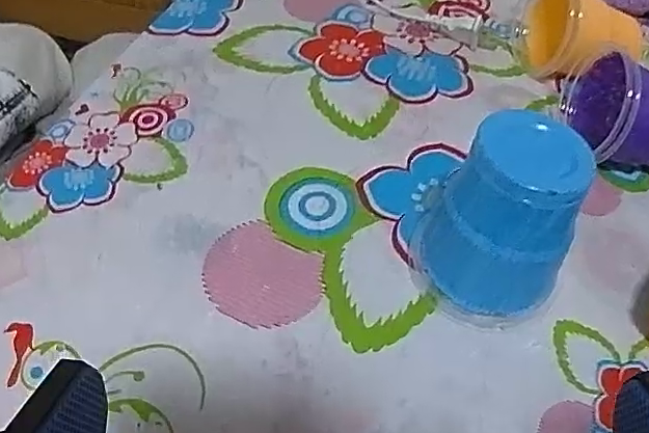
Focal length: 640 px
Q: If you slide a card upward over the picture from the bottom, which of the orange cup at pixel (578, 28) or the purple cup at pixel (638, 115) disappears later?
A. the orange cup B. the purple cup
A: A
Q: If a sheet slid horizontally across the camera's lens and covered the purple cup at pixel (638, 115) before the blue cup at pixel (503, 214), which side did it come in from, right or left?
A. left B. right
A: B
Q: Would a line sliding down from the top of the photo reach the orange cup at pixel (578, 28) before the purple cup at pixel (638, 115)?
A. yes B. no
A: A
Q: Does the left half of the photo contain more or less of the blue cup at pixel (503, 214) than the right half?
A. more B. less
A: B
